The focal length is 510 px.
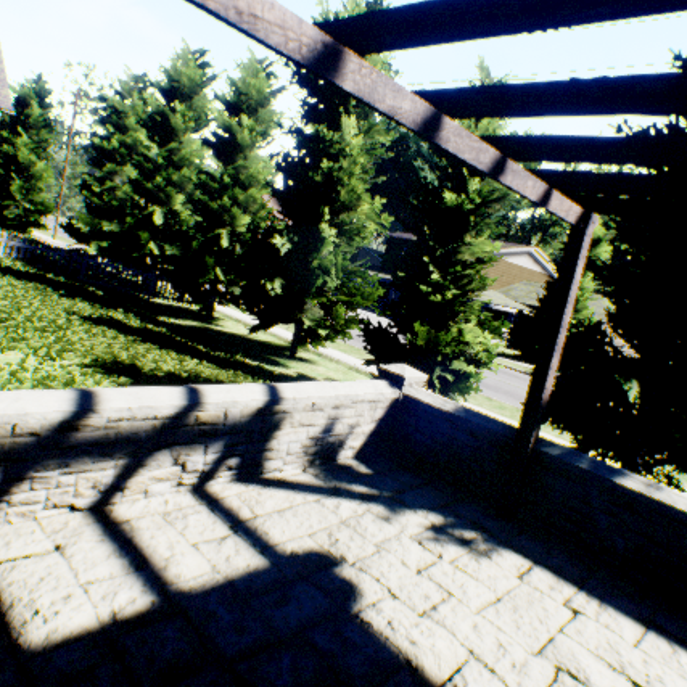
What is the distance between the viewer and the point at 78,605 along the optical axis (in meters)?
2.92

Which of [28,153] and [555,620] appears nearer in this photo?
[555,620]

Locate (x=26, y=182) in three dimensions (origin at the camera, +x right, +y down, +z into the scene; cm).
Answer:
(-2428, -1251, 4078)

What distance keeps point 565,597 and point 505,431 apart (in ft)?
5.37

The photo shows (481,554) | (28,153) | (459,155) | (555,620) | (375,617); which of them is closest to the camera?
(459,155)

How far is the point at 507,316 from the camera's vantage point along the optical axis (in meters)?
46.5

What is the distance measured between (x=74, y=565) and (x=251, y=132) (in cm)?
1908

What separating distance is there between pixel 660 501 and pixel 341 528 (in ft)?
8.65

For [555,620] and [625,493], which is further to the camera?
[625,493]

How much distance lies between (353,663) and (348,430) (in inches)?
112

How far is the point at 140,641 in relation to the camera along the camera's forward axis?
2.77m

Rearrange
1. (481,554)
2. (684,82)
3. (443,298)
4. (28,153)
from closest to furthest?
(684,82), (481,554), (443,298), (28,153)

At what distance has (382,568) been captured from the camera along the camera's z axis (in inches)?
150

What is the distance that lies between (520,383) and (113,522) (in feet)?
69.9

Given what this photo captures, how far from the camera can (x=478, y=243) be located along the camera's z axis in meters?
13.0

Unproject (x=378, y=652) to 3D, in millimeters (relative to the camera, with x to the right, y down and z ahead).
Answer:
(215, 1745, 2997)

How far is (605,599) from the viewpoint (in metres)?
3.99

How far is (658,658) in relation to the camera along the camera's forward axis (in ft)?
11.2

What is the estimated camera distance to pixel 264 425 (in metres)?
4.76

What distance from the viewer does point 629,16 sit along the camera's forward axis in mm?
1490

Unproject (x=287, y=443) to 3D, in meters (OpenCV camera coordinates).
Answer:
(-0.52, 0.95, 5.02)

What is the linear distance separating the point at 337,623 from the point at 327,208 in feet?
44.5

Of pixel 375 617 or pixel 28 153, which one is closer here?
pixel 375 617
